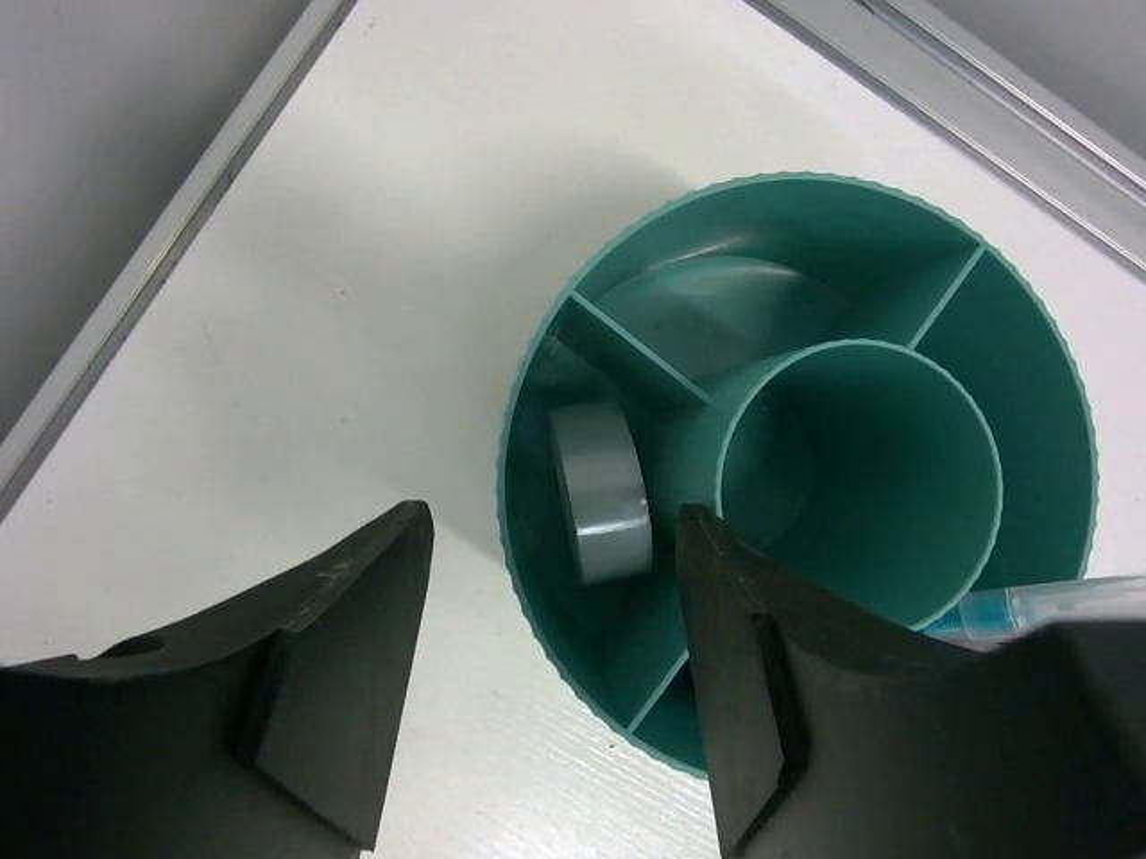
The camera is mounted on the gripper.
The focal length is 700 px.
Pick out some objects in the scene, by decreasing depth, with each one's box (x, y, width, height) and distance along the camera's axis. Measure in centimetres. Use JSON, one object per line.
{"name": "green round desk organizer", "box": [498, 174, 600, 597], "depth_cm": 17.3}
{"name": "clear plastic tube", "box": [922, 576, 224, 70], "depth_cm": 16.0}

